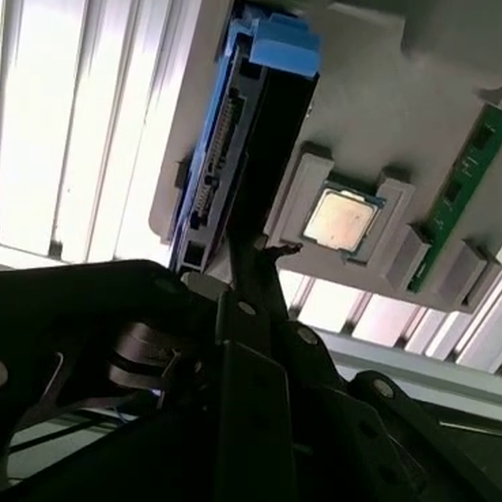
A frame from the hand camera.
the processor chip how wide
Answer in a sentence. Side to side, the width of the processor chip is about 3.3 centimeters.
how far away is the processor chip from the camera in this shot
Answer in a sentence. The z-distance from the camera to the processor chip is 29.9 centimeters.
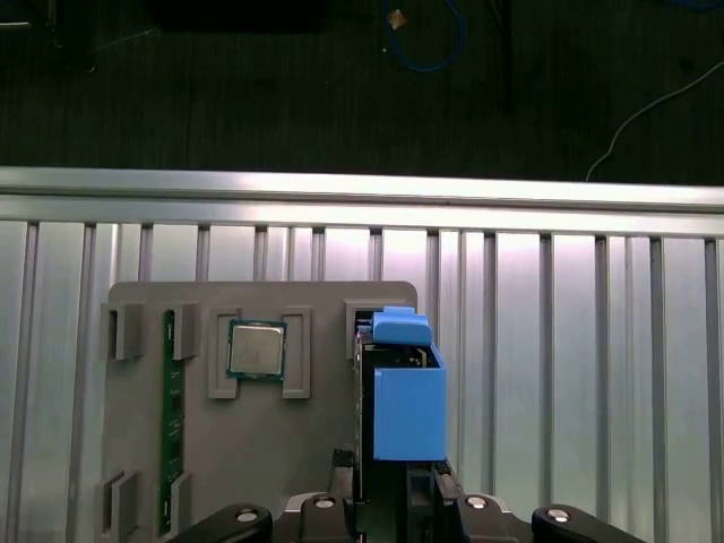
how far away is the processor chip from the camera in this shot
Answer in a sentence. The z-distance from the camera to the processor chip is 28.5 centimeters.
